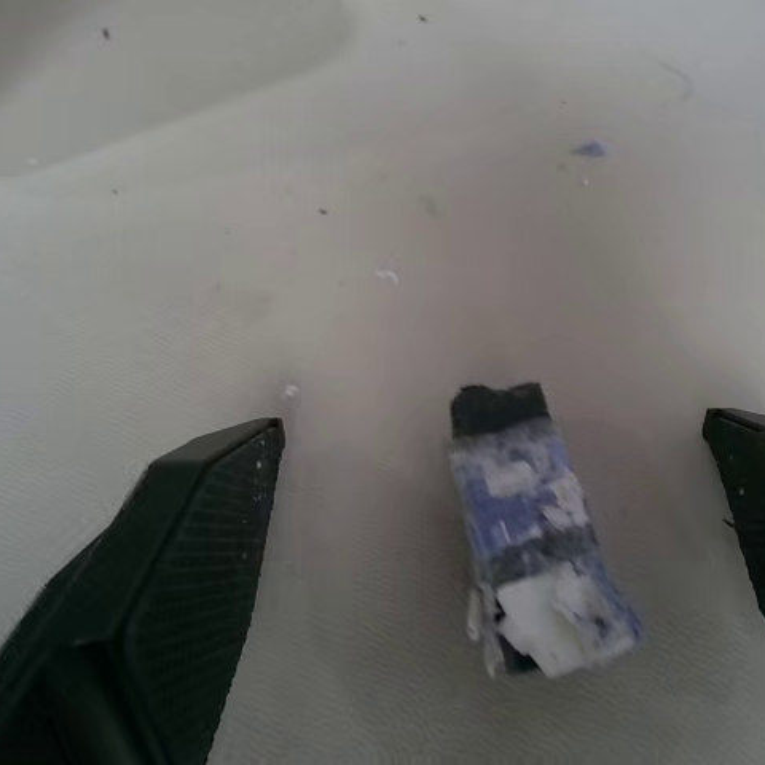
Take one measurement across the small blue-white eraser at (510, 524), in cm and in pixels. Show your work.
Actual size ~ 4.0 cm
Edges: (455, 394), (572, 671)
Size in pixels = sqrt((572 - 455)**2 + (671 - 394)**2) = 301 px
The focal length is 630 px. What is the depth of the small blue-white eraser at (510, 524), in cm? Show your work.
Distance = focal length * actual size / size in pixels = 630 * 4.0 / 301 = 8.4 cm
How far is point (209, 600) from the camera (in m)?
0.071
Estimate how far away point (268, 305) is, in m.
0.116
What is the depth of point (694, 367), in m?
0.110
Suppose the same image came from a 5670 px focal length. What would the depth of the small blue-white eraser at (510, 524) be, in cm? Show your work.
Distance = focal length * actual size / size in pixels = 5670 * 4.0 / 301 = 75.3 cm
